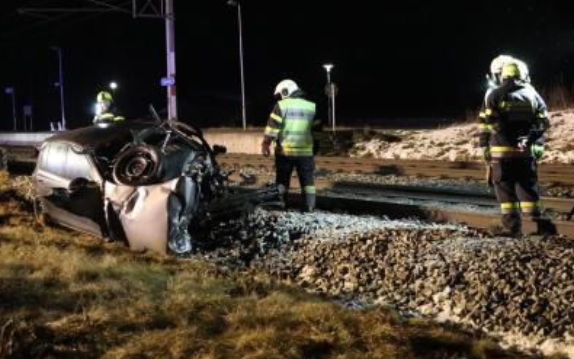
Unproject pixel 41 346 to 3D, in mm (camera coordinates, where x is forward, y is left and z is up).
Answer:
(4456, 1634, -1110)

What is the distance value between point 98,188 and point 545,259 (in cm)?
498

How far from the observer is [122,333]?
188 inches

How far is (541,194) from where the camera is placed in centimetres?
1058

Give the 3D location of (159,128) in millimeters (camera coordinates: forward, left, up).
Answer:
(7951, 1564, 628)

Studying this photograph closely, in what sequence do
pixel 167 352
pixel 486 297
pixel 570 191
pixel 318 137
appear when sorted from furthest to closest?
pixel 570 191
pixel 318 137
pixel 486 297
pixel 167 352

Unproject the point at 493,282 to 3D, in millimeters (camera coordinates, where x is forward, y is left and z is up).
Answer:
(5479, -1770, -884)

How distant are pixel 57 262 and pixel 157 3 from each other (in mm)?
17938

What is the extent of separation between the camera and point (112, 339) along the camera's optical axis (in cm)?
465

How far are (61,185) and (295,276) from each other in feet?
11.4

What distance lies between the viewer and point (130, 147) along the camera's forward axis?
7.59 meters

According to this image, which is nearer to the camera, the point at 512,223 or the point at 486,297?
the point at 486,297

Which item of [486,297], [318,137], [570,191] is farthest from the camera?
[570,191]

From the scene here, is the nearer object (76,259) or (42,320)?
(42,320)

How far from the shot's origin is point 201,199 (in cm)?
781

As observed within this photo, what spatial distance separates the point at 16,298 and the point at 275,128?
4296mm

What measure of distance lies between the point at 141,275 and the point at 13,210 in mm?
5009

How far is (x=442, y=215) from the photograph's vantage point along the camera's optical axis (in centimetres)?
871

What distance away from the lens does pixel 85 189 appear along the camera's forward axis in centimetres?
784

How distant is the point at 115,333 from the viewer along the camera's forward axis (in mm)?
4751

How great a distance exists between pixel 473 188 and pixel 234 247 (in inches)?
231

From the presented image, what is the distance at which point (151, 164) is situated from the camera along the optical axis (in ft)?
24.0

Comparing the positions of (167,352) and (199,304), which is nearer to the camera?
(167,352)
